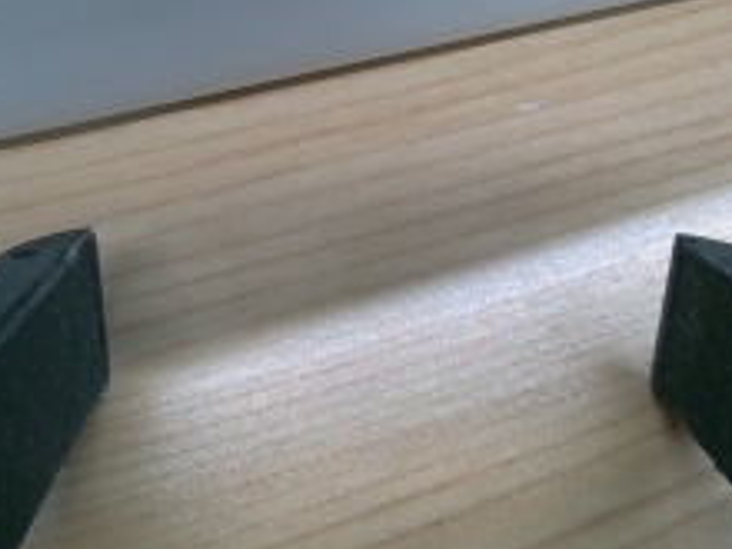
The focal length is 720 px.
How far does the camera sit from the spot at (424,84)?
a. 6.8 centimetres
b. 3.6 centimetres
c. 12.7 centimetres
c
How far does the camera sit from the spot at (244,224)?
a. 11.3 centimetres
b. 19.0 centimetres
a
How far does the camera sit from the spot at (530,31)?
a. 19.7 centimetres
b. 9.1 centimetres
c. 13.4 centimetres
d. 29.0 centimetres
c
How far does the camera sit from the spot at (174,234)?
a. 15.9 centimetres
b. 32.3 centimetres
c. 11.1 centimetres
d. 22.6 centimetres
c
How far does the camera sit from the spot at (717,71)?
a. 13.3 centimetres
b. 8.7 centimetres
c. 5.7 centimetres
a
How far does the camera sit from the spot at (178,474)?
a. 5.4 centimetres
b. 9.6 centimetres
b
